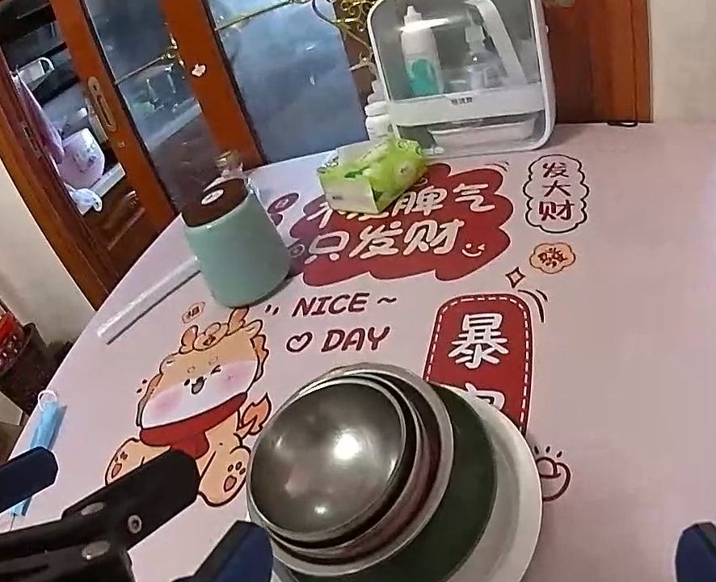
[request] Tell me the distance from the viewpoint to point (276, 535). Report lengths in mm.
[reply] Roughly 269 mm.
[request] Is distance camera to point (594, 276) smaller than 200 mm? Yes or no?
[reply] No.
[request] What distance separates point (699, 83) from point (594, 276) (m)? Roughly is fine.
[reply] Roughly 0.52 m.
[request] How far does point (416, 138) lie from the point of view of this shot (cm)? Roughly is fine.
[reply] Roughly 77 cm.
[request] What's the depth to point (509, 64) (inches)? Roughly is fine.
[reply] Roughly 26 in.
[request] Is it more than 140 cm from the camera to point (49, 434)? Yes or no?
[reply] No.
